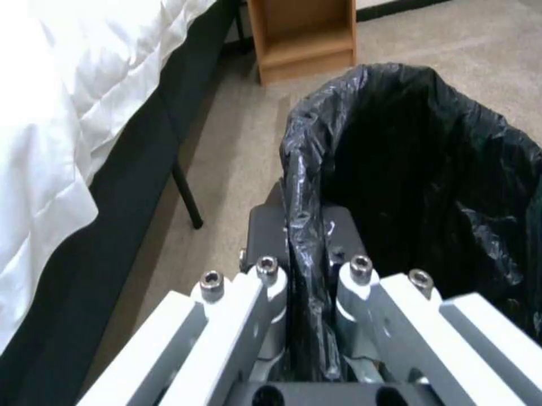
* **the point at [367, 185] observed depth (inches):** 7.5
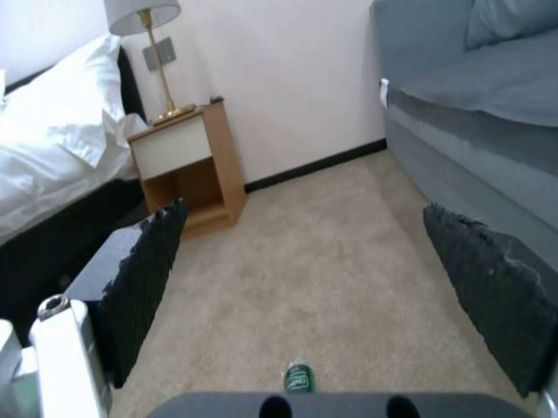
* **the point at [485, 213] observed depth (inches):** 22.6
